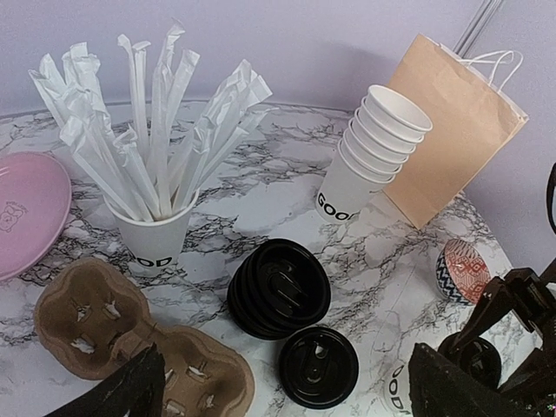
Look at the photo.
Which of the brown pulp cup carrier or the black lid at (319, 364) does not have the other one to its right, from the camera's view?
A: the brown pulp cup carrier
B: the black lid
B
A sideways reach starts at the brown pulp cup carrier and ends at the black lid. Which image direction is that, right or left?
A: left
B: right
B
